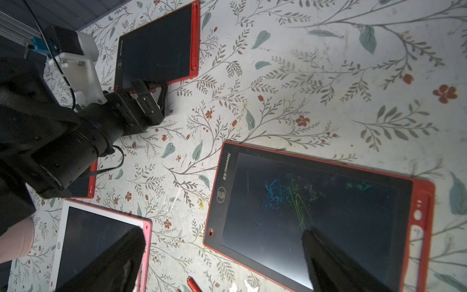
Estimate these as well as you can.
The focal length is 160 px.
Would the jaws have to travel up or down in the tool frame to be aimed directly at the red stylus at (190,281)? Move down.
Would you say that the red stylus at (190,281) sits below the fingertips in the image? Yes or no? Yes.
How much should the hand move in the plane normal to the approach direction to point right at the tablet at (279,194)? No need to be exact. It's 7 cm to the right and 6 cm down in the gripper's frame.
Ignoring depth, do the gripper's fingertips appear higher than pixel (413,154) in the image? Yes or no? No.
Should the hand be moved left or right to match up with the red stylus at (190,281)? Confirmed: left.
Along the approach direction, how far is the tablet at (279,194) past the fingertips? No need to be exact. I'd say 10 cm.
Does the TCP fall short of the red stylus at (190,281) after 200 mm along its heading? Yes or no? no
